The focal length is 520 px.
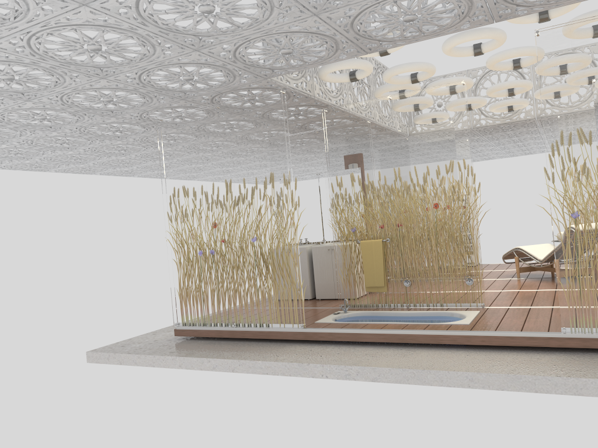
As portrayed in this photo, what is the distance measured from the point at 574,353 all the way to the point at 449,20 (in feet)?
10.1

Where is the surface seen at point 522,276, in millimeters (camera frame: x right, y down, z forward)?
(3597, 840, 8319)

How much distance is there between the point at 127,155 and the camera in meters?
10.2

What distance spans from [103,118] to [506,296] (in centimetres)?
578

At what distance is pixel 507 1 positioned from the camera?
4.22 metres

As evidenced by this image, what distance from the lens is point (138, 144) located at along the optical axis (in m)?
9.16

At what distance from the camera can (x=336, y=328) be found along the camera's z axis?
546cm

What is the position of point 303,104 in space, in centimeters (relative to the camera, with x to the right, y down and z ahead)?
(7, -166, 721)

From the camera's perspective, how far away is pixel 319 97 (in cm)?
705

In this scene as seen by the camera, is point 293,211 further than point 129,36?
Yes

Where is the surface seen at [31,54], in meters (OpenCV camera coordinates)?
(-2.32, -1.48, 4.51)

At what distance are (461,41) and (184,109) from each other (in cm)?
355

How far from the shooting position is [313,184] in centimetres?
821

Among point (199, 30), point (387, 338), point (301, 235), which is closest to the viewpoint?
point (199, 30)

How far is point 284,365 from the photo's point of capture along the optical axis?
16.1ft

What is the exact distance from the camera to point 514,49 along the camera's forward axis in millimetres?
6470

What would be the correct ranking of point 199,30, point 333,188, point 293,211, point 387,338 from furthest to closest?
1. point 333,188
2. point 293,211
3. point 387,338
4. point 199,30

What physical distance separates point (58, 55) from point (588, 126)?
15.0 feet

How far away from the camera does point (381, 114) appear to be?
638 centimetres

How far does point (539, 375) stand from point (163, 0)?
12.8 ft

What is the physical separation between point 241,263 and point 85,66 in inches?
102

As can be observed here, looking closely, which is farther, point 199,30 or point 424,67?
point 424,67

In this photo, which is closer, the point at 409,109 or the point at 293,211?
the point at 293,211
